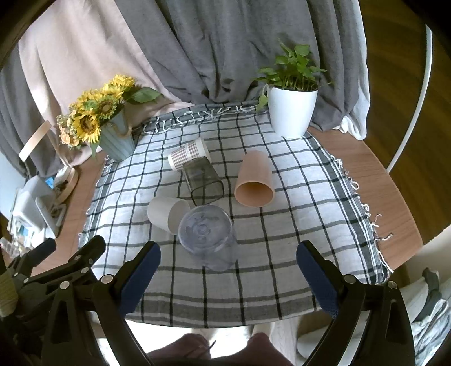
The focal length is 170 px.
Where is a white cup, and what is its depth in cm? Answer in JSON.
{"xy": [165, 211], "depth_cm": 28.9}
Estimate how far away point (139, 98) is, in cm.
42.7
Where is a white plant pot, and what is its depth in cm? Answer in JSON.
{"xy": [292, 108], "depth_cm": 38.2}
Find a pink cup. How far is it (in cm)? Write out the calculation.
Pixel: (254, 191)
Edge pixels: (250, 207), (264, 152)
Apparent span = √((264 − 250)² + (207 − 152)²) = 57 px
Physical span ≈ 12.0 cm
Depth = focal length × physical span ÷ apparent span = 170 × 12.0 ÷ 57 = 35.8 cm
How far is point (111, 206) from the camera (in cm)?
39.5
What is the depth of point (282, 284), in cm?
25.1
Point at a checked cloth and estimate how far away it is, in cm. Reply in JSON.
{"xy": [317, 206], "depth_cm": 32.6}
